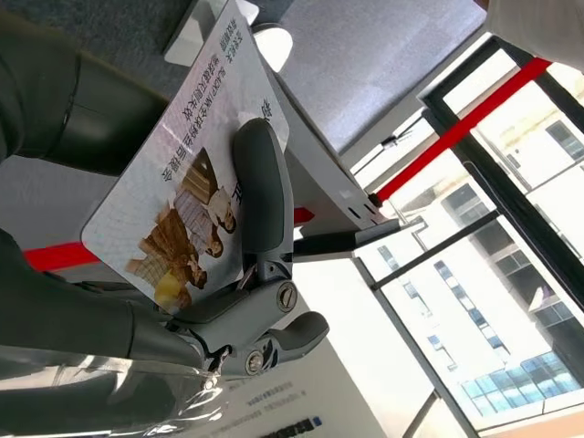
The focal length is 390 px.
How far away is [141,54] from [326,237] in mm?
958

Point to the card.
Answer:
(184, 182)

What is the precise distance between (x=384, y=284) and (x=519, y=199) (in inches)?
52.70

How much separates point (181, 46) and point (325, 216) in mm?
858

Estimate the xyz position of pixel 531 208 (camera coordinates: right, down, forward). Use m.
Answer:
(1.616, -0.070, 2.810)

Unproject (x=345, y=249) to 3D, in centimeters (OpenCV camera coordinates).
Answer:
(13.6, 8.0, 104.4)

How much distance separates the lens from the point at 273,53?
5.819ft

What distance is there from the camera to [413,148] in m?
3.52

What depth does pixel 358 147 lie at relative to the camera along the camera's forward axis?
11.095ft

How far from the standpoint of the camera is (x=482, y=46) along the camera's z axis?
2.97m

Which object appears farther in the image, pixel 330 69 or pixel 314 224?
pixel 330 69

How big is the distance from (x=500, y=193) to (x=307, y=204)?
88.68 inches

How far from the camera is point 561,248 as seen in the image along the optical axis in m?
2.70

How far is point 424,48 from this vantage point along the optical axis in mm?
2622

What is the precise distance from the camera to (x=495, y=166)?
295.7cm

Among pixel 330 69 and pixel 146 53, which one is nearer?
pixel 146 53

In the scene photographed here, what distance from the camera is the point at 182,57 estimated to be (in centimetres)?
148.8
